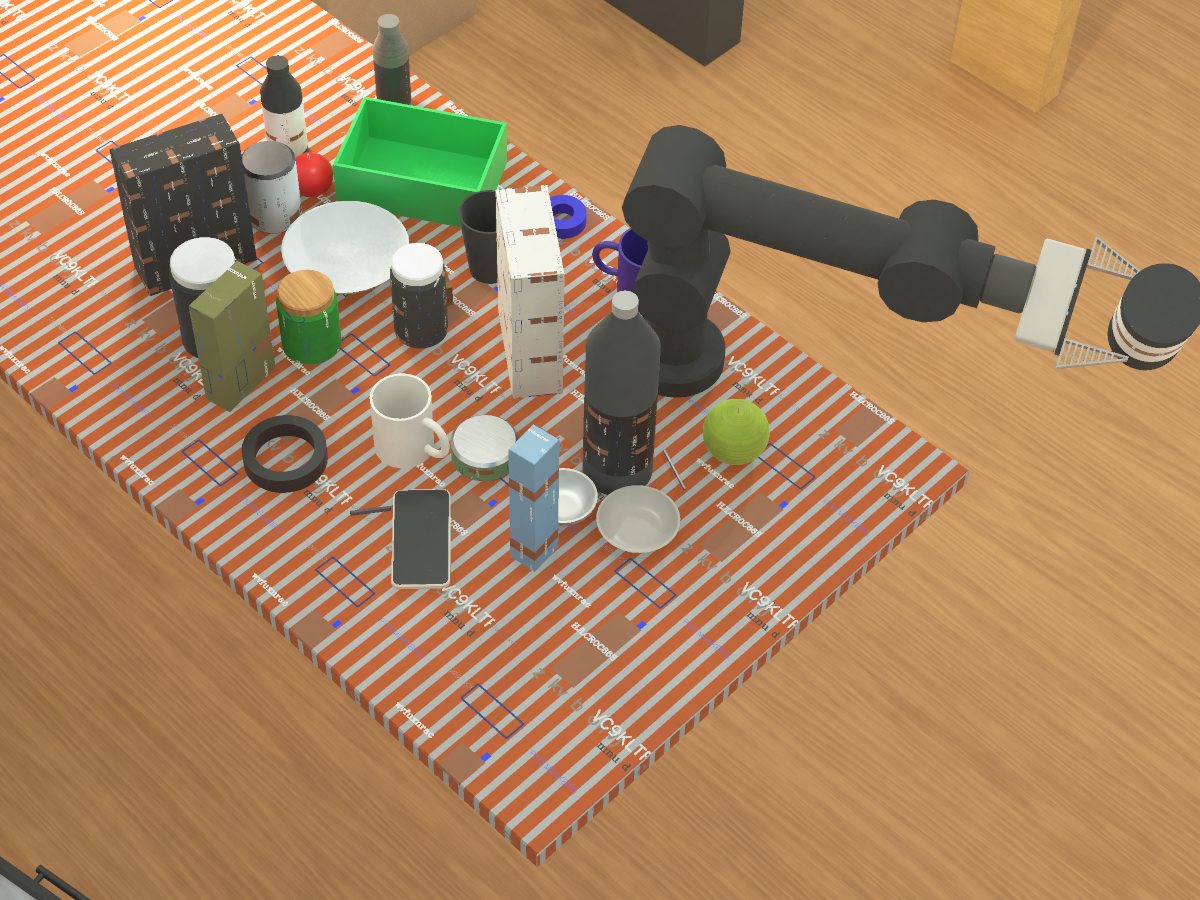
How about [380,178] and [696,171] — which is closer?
[696,171]

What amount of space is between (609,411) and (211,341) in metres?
0.505

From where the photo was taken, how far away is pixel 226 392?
8.919 ft

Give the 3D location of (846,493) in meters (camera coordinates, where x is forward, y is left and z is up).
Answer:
(2.691, -0.307, -0.054)

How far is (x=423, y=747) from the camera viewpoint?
245.1 centimetres

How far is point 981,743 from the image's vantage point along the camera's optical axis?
3.493 meters

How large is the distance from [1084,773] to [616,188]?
1.505 m

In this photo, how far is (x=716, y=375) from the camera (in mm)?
2784

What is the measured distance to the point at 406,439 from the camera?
8.714 ft

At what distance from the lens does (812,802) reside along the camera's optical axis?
341.8 cm

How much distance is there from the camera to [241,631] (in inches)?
141.56

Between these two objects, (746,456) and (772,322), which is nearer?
(746,456)

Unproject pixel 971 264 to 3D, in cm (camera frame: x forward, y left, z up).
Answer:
(251.1, -43.1, 21.5)

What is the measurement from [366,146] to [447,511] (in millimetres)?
661

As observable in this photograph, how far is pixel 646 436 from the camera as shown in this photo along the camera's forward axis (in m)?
2.609

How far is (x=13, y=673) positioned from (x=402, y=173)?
113.8cm

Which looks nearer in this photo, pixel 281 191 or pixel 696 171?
pixel 696 171

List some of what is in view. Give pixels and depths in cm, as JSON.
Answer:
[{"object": "bowl", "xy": [638, 519], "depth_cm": 265.4}, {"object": "box", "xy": [534, 497], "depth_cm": 248.9}]
